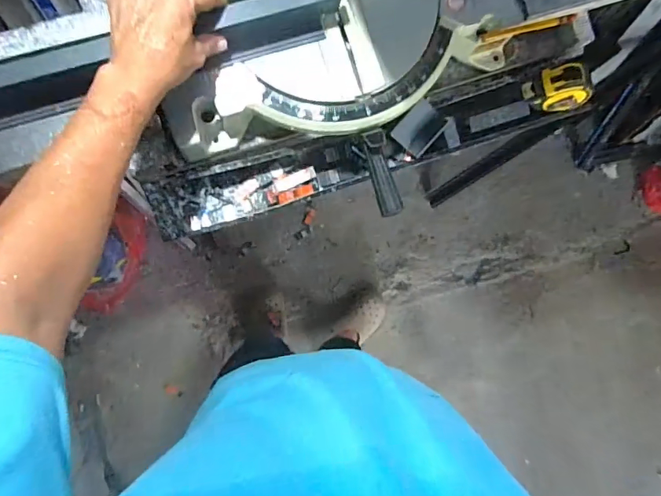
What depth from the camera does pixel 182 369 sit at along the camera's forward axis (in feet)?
4.415

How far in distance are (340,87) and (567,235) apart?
130.2 centimetres

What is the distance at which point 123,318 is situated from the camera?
131.0 cm

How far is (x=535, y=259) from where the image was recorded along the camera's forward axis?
1.530 m

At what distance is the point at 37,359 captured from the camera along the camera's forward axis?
0.866 ft

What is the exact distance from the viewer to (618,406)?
1.495 metres

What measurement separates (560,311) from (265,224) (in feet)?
3.425

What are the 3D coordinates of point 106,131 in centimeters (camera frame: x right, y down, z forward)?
(-18.4, -9.6, 36.5)

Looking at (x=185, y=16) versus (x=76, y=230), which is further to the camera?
(x=185, y=16)

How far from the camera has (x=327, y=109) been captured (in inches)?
21.29

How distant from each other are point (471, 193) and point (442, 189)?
10.4 centimetres

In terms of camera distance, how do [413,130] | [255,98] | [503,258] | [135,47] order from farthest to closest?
[503,258]
[413,130]
[255,98]
[135,47]

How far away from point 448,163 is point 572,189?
476mm

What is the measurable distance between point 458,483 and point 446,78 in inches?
20.95

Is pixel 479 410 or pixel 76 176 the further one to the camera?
pixel 479 410

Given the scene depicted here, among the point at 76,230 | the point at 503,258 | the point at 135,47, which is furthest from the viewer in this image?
the point at 503,258

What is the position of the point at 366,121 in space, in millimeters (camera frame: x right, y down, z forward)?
(43, -153, 549)

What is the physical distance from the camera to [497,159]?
1.368 metres

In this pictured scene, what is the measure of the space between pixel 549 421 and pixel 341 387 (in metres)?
1.449

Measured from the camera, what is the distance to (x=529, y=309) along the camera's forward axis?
155.5 cm

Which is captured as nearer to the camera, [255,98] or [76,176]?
[76,176]

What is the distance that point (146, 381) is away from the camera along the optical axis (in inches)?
52.14

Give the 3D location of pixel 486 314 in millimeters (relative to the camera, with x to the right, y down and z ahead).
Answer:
(527, 223, 1546)
